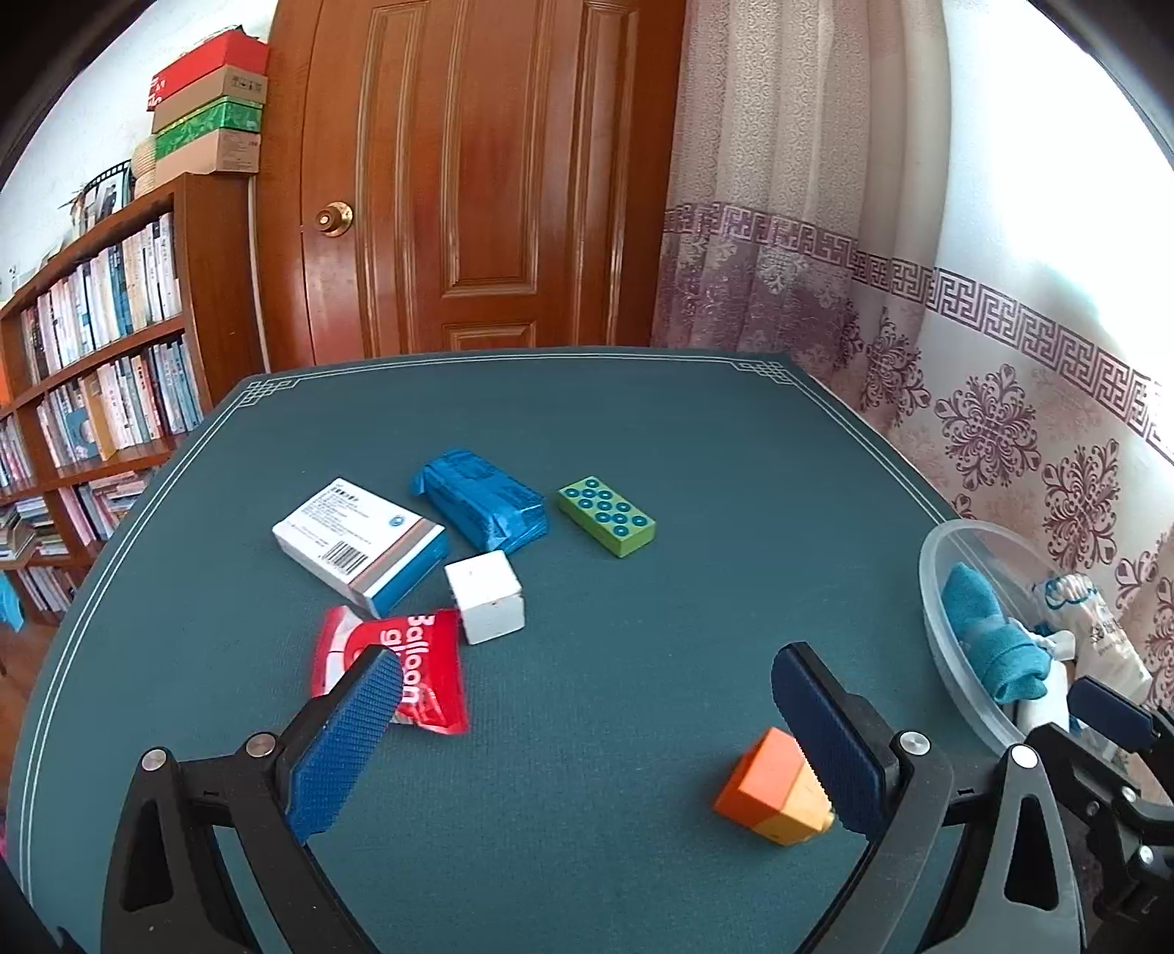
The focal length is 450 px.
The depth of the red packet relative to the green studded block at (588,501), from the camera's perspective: closer.
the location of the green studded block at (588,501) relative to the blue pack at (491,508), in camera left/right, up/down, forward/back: 5.7 cm right, 0.4 cm up and 2.5 cm forward
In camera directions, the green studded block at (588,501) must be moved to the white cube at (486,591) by 4.7 cm left, 4.4 cm down and 8.0 cm back.
